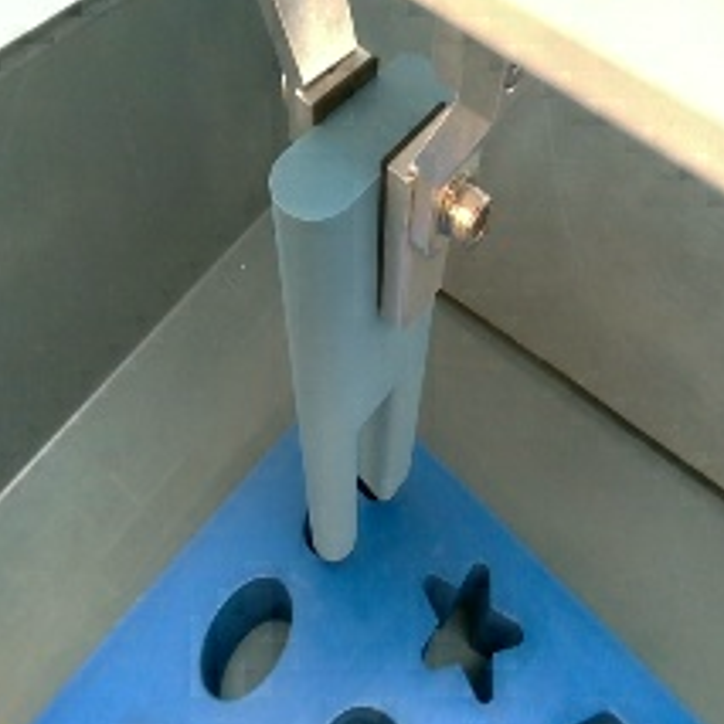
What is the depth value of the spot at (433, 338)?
Depth: 37.4 centimetres.

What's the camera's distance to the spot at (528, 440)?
Depth: 34.0 centimetres.

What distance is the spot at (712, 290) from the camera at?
Its depth is about 31.4 centimetres.

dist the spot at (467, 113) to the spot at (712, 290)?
My estimate is 27.4 centimetres.

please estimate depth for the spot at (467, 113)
It's about 11.0 centimetres away.

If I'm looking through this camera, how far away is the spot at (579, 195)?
Around 34.1 centimetres.

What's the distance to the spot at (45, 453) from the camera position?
That's 32.0 centimetres.

